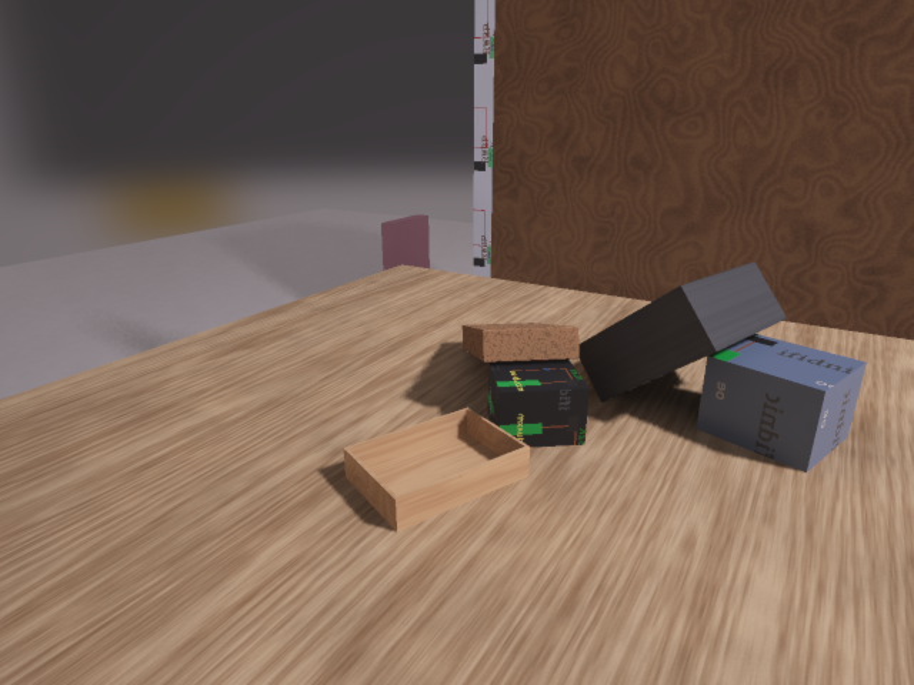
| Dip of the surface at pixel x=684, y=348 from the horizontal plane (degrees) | 90 |
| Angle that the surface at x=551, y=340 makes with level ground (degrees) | 72 |
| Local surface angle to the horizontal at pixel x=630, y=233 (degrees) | 90 |
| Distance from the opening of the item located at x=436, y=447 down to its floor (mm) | 16 |
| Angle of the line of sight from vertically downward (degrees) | 69 |
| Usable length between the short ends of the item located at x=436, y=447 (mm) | 75 |
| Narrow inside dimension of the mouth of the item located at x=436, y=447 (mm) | 51 |
